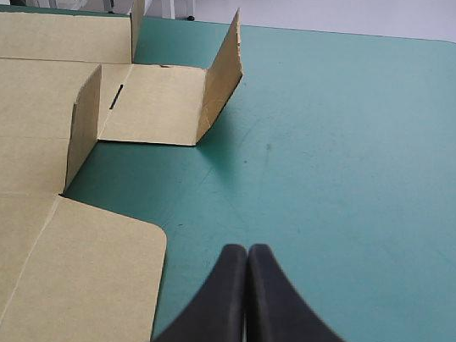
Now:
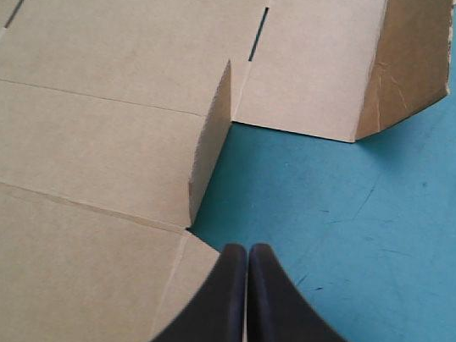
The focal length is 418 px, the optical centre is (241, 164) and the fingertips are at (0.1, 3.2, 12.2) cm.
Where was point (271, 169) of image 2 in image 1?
[133, 164]
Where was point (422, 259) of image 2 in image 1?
[252, 197]
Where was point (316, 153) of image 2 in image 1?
[168, 153]
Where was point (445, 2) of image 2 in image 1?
[234, 44]
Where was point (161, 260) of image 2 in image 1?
[33, 218]
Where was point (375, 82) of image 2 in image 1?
[204, 112]
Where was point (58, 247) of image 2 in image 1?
out of view
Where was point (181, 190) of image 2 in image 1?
[52, 176]
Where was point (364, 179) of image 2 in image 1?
[205, 163]
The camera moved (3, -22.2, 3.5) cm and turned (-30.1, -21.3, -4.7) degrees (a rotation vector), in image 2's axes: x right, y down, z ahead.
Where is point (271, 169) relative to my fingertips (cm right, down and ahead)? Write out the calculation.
Match in image 1: (133, 164)
Lens distortion: small
Corrected for the turn = (133, 164) rotated by (30.1, 21.3, 4.7) degrees = (301, -81)
Shift in y = -81 - 169 = -250 px
Pixels from centre = -81 - 164 = -245 px
Depth = (focal length · move down - pixels from centre · move ahead) / shift = (418 · (-22.2) - (-245) · 3.5) / (-250) = (-9279.6 - (-857.5)) / (-250) = -8422.1 / (-250) = 33.7 cm
Right of the camera = (x - centre x) · depth / focal length = (271 - 241) · 33.7 / 418 = 2.4 cm
Down from the camera = (y - centre y) · depth / focal length = (169 - 164) · 33.7 / 418 = 0.4 cm
Offset = (right, down, depth) - fingertips = (2.4, 0.4, 33.7) - (0.1, 3.2, 12.2) = (2.3, -2.8, 21.5) cm
Would the fingertips close on that exact spot? no
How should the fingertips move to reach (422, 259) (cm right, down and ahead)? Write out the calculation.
Match in image 1: (252, 197)
Lens distortion: small
Corrected for the turn = (252, 197) rotated by (30.1, 21.3, 4.7) degrees = (439, -38)
Shift in y = -38 - 259 = -297 px
Pixels from centre = -38 - 164 = -202 px
Depth = (focal length · move down - pixels from centre · move ahead) / shift = (418 · (-22.2) - (-202) · 3.5) / (-297) = (-9279.6 - (-707)) / (-297) = -8572.6 / (-297) = 28.9 cm
Right of the camera = (x - centre x) · depth / focal length = (422 - 241) · 28.9 / 418 = 12.5 cm
Down from the camera = (y - centre y) · depth / focal length = (259 - 164) · 28.9 / 418 = 6.6 cm
Offset = (right, down, depth) - fingertips = (12.5, 6.6, 28.9) - (0.1, 3.2, 12.2) = (12.4, 3.4, 16.7) cm
Would the fingertips close on that exact spot? no
